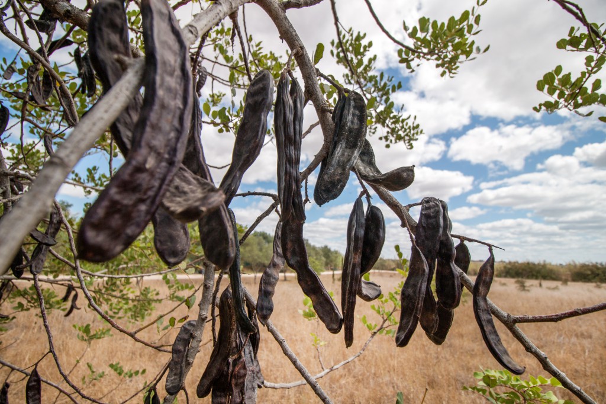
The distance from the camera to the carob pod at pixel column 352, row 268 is 376 mm.
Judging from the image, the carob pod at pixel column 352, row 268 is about 145 mm long.
